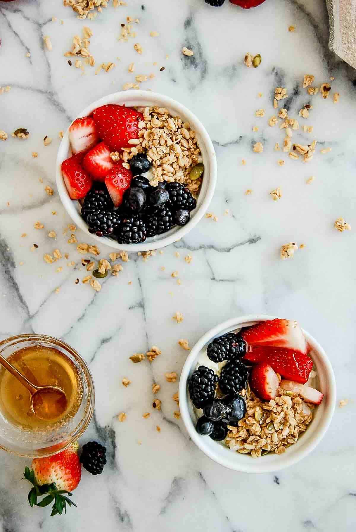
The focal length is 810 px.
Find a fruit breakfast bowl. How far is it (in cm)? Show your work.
Location: (132, 175)
Endpoints: (57, 160), (215, 179)
Size in the image = √((215 - 57)² + (179 - 160)²) = 159 px
True size ≈ 11.2 cm
Depth = focal length × true size / size in the image = 810 × 11.2 / 159 = 57.1 cm
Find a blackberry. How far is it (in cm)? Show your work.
Location: (226, 348)
Endpoints: (207, 353), (245, 342)
Size in the image = √((245 - 207)² + (353 - 342)²) = 40 px
True size ≈ 2.8 cm
Depth = focal length × true size / size in the image = 810 × 2.8 / 40 = 56.7 cm
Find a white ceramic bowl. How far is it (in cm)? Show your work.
Location: (206, 157)
Endpoints: (108, 245), (179, 103)
Size in the image = √((179 - 108)² + (245 - 103)²) = 159 px
True size ≈ 11.3 cm
Depth = focal length × true size / size in the image = 810 × 11.3 / 159 = 57.6 cm
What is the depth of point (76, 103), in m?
0.62
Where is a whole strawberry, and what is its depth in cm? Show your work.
Location: (54, 479)
Endpoints: (40, 506), (76, 443)
Size in the image = √((76 - 40)² + (506 - 443)²) = 73 px
True size ≈ 5.3 cm
Depth = focal length × true size / size in the image = 810 × 5.3 / 73 = 58.8 cm
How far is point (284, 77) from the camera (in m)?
0.62
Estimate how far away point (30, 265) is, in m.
0.62
